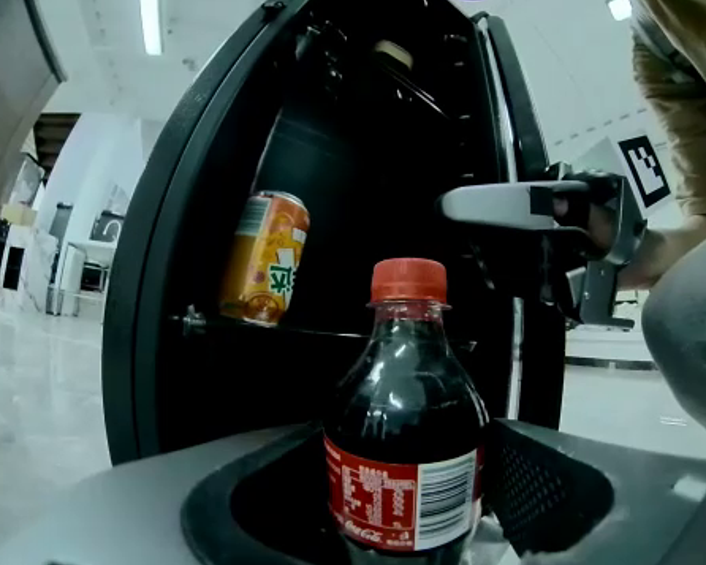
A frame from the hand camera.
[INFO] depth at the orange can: 19.6cm.
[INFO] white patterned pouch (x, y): Not in this picture.
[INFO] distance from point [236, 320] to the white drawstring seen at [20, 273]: Not in this picture.
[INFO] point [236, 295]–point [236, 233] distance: 5.3cm.
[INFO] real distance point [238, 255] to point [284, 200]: 6.0cm.
